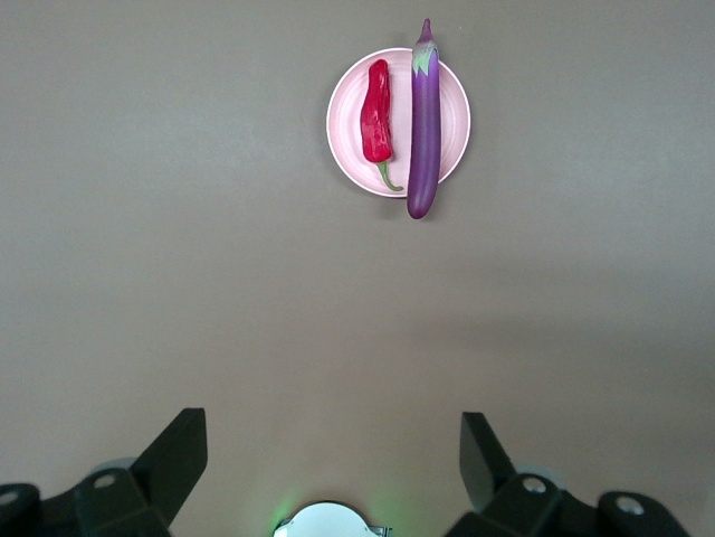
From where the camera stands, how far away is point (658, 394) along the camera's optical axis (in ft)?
2.222

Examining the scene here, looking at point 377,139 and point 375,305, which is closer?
point 377,139

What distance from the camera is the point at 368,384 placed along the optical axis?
695 millimetres

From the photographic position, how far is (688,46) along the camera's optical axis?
1.932 ft

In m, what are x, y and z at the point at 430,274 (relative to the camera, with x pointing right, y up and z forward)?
(0.106, -0.002, 0.659)

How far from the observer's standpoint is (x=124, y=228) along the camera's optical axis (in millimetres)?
664

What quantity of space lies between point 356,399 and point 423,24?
568 mm

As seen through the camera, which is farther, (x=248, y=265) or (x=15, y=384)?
(x=15, y=384)

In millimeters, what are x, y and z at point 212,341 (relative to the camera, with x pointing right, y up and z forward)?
(-237, -109, 692)

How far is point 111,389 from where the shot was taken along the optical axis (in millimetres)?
714

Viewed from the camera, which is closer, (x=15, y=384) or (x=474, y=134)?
(x=474, y=134)

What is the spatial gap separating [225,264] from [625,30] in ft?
2.164

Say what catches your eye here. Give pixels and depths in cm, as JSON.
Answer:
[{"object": "pink plate", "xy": [454, 111], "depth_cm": 60.3}]

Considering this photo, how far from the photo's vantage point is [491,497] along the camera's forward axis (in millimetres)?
114

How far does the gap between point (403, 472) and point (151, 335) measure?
47.2 centimetres

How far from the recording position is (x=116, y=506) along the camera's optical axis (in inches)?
3.69

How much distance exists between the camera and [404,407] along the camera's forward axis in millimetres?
700

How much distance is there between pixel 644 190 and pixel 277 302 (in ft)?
1.865
